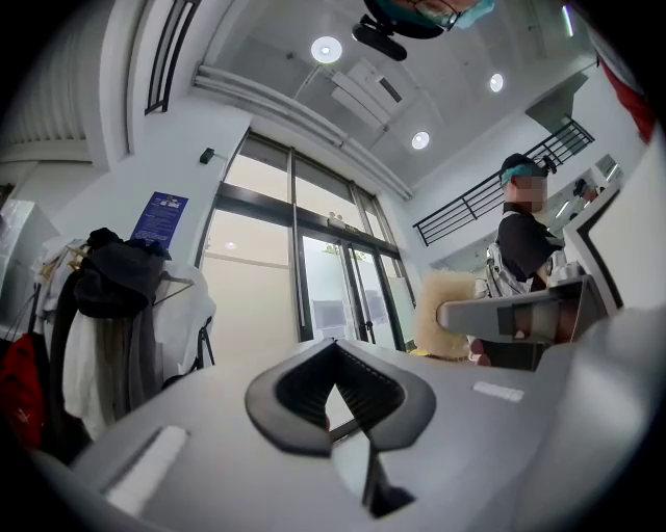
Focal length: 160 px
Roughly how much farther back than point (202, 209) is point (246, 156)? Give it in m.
About 1.0m.
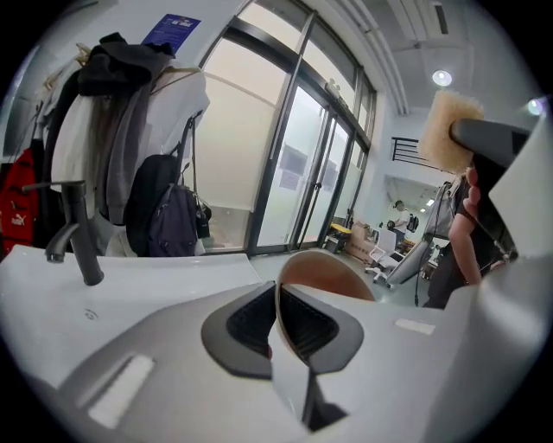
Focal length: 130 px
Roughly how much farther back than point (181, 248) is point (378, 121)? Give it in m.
About 1.8m.
